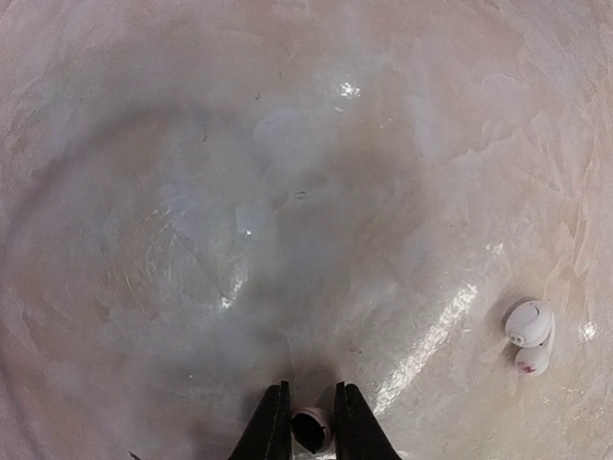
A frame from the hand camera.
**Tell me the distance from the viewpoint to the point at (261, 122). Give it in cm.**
9.9

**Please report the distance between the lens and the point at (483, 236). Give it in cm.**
10.4

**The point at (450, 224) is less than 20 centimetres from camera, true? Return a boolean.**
True

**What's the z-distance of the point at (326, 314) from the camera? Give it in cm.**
9.8

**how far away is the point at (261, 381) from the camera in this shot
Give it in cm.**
9.6

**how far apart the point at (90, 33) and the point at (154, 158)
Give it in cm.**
6.4

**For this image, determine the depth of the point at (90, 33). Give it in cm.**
9.5

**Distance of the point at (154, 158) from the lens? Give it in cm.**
9.6

